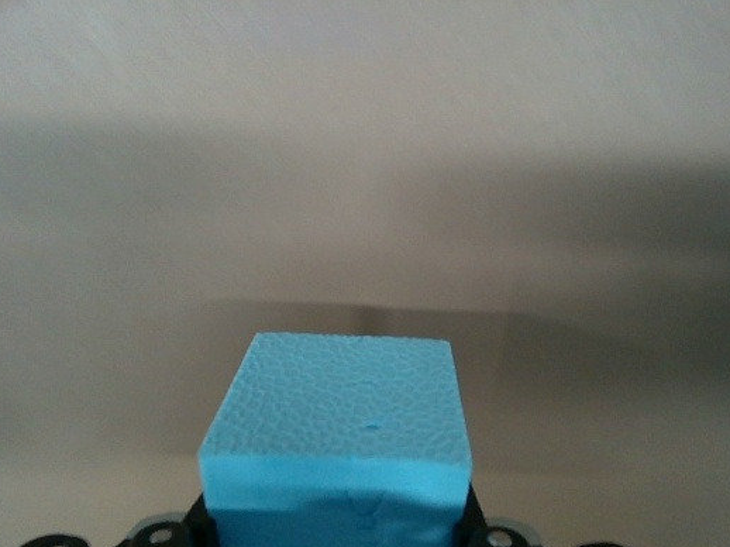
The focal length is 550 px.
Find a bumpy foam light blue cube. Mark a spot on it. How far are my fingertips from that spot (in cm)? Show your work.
Where the fingertips would meet: at (343, 504), depth ≈ 16.4 cm
Bumpy foam light blue cube: at (334, 457), depth ≈ 11.4 cm
Ahead = object depth − fingertip depth = 11.4 − 16.4 = -5.0 cm
Right of the fingertips ≈ 0.1 cm
Down from the fingertips ≈ -2.9 cm
Distance = √(ahead² + right² + down²) = √((-5.0)² + 0.1² + (-2.9)²) = 5.8 cm
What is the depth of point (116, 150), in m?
0.199
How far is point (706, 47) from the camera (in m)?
0.184
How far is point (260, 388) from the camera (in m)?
0.135
